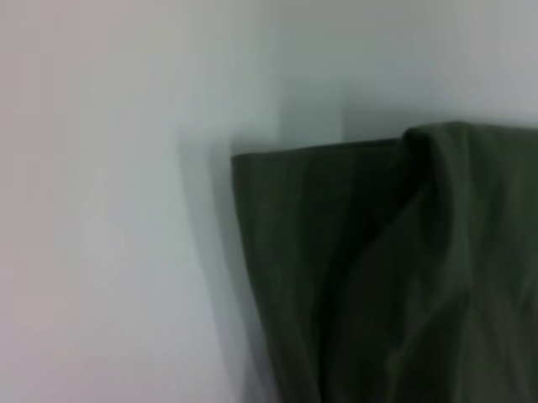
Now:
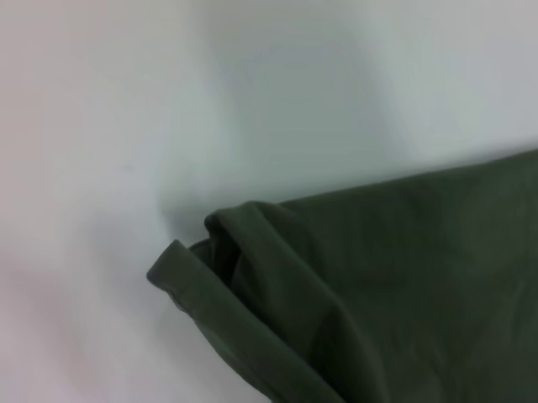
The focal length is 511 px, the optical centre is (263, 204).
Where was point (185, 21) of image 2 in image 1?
out of view
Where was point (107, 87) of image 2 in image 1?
out of view
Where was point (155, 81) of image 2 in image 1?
out of view
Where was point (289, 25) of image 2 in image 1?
out of view
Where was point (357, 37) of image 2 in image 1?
out of view
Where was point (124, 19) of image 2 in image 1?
out of view
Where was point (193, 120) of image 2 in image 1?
out of view
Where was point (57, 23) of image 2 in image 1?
out of view
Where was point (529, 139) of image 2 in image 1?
out of view
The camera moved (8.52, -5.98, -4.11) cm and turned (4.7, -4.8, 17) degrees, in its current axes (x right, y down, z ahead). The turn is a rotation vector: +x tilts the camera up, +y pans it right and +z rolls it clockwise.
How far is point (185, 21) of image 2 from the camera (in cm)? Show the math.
In image 1: out of view, so can't triangulate
Estimated depth ≈ 30.3 cm
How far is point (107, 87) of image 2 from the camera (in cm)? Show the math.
In image 1: out of view, so can't triangulate
Estimated depth ≈ 27.8 cm
